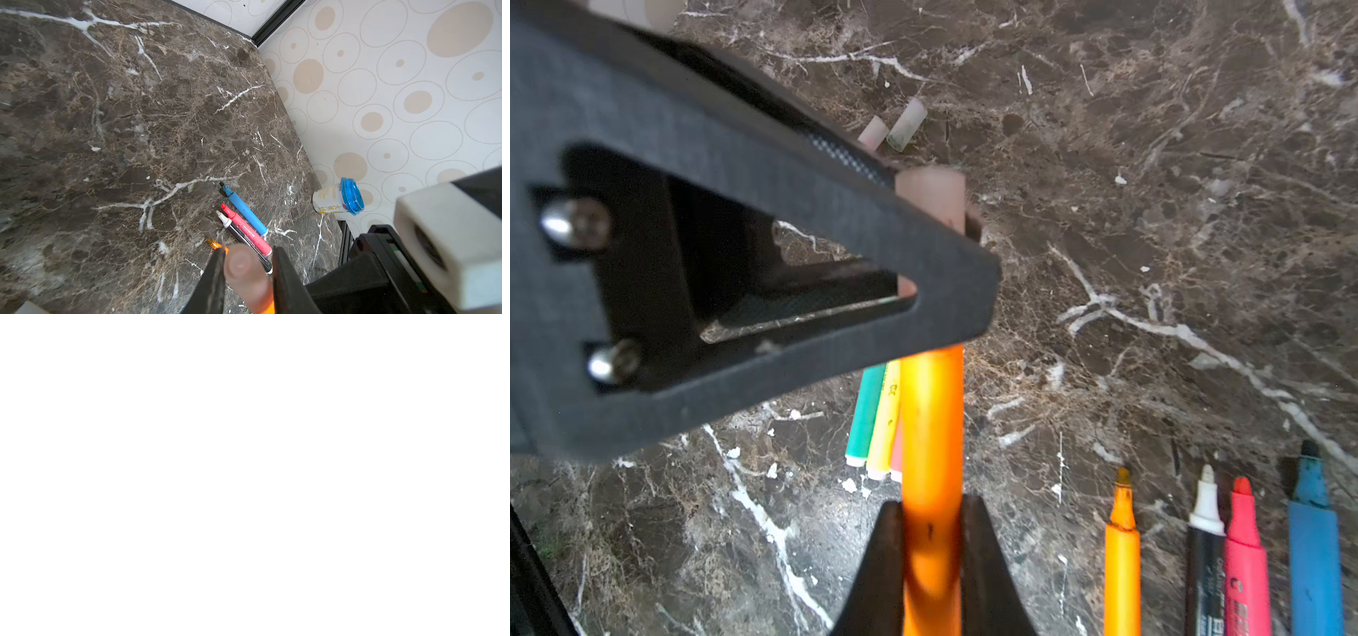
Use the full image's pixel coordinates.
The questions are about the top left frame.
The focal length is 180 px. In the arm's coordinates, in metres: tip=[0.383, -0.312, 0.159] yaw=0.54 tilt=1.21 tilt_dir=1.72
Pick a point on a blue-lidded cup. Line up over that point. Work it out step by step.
Blue-lidded cup: pixel (330, 200)
Spot straight below the gripper: (249, 256)
Gap right in the picture ≈ 0.407 m
Gap up in the picture ≈ 0.158 m
Picture right, in the arm's axes = (cos(yaw), sin(yaw)) = (cos(0.54), sin(0.54)) = (0.858, 0.514)
Picture up, in the arm's axes = (-sin(yaw), cos(yaw)) = (-0.514, 0.858)
Move = gap right × picture right + gap up × picture up = 0.407 × (0.858, 0.514) + 0.158 × (-0.514, 0.858) = (0.268, 0.345) m
Goal = tip + move = (0.383, -0.312) + (0.268, 0.345) = (0.651, 0.033) m
Length of the move = √(0.268² + 0.345²) = 0.437 m
Lined up already (within 0.02 m)? 0.437 ≥ 0.02, so no
